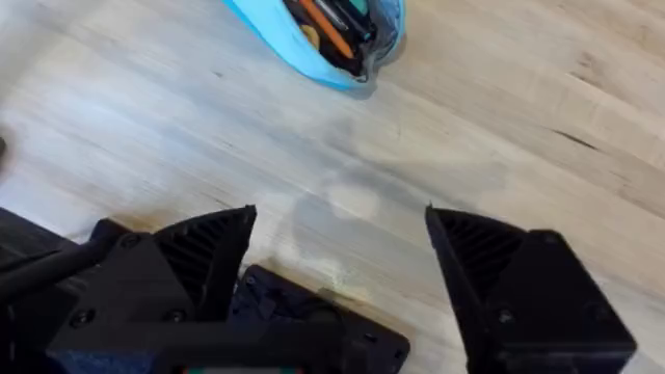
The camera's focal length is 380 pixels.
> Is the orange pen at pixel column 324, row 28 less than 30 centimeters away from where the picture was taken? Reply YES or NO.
NO.
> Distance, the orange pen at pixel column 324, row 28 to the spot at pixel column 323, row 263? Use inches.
About 9.7 inches.
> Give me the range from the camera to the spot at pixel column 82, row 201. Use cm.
About 42.0 centimeters.
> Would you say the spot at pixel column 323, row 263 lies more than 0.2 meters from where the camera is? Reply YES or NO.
YES.
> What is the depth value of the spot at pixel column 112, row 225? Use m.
About 0.416 meters.
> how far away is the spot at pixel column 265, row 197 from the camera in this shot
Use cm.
About 41.7 centimeters.
